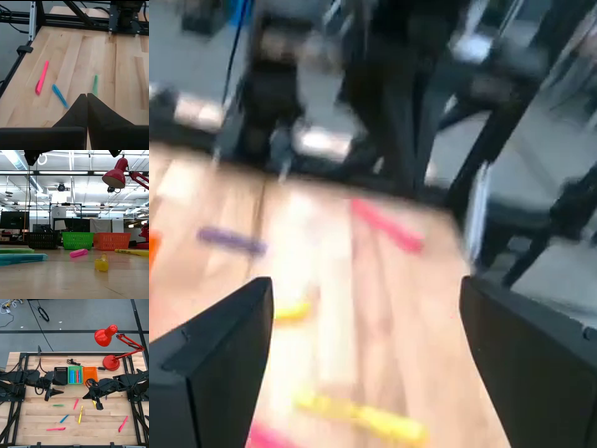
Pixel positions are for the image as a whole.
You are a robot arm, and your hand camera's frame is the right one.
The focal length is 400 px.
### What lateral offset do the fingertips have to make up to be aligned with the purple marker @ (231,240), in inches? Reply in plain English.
To line the gripper up with the purple marker @ (231,240), it needs to move 5.6 inches left.

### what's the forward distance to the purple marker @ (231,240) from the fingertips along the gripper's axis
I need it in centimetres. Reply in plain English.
Projected onto the approach axis, the distance from the fingertips to the purple marker @ (231,240) comes to 38.0 centimetres.

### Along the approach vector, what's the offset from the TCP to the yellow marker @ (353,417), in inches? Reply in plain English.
Along the gripper's pointing direction, the yellow marker @ (353,417) lies ahead of the fingertips by 8.0 inches.

